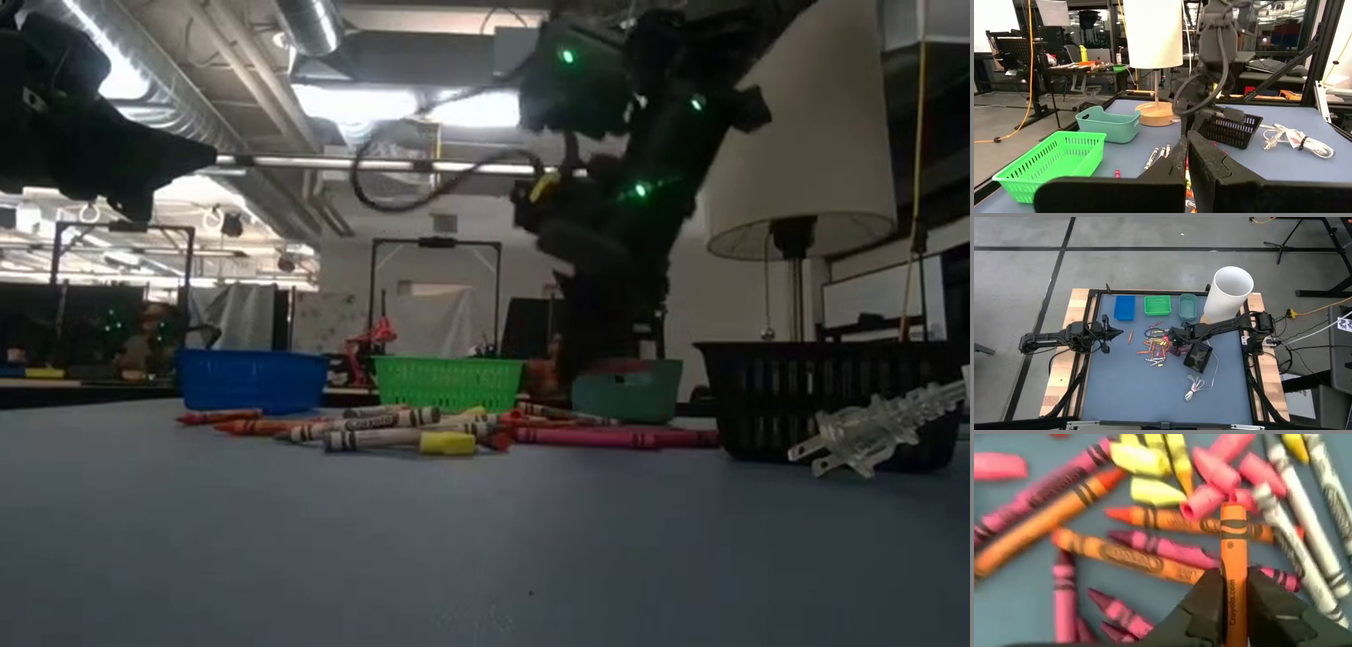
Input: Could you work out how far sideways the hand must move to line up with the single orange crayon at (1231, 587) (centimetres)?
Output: 0.2 centimeters left
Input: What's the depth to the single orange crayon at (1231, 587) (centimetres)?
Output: 9.3 centimeters
